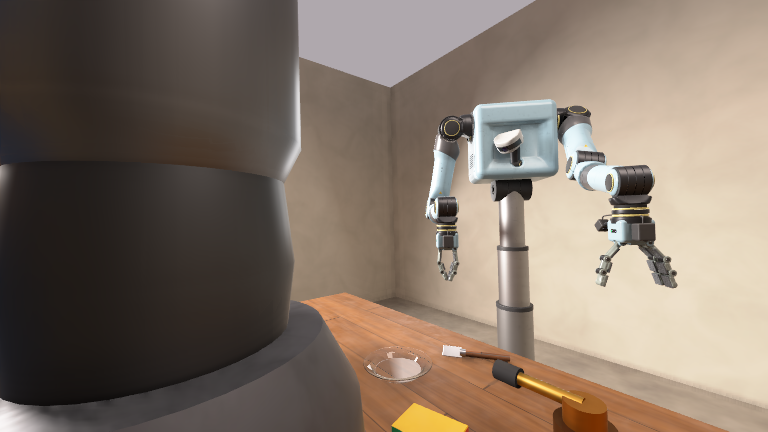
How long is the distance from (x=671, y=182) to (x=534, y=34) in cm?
174.4

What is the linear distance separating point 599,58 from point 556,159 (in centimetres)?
195.0

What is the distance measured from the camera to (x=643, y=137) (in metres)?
2.112

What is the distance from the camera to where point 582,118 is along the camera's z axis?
1.069 meters

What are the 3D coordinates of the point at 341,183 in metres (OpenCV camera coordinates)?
(-0.569, -0.435, 3.845)

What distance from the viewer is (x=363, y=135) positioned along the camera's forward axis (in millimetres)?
4084

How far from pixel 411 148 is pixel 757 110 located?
9.832 ft

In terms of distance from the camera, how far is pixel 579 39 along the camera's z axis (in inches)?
95.46

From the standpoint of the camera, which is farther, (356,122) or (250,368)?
(356,122)

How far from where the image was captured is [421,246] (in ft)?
12.878

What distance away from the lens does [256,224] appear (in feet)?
0.837

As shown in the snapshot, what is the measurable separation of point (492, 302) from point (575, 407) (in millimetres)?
2934

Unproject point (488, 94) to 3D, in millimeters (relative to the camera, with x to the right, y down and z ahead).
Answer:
(1128, -1311, 3100)

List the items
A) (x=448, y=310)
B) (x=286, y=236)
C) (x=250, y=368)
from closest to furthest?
(x=250, y=368)
(x=286, y=236)
(x=448, y=310)

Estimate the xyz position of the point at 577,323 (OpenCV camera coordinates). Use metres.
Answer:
(1.659, 0.922, 2.463)

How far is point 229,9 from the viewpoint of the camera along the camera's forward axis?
0.224m

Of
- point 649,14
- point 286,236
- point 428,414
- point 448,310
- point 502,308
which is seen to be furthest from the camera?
point 448,310

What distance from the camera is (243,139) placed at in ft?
0.780

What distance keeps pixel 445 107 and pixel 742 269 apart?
2.850 m

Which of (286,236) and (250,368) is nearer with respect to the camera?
(250,368)

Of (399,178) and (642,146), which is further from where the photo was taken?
(399,178)

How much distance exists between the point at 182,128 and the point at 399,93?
441.5 centimetres

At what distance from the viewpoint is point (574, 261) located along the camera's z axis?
2.475m
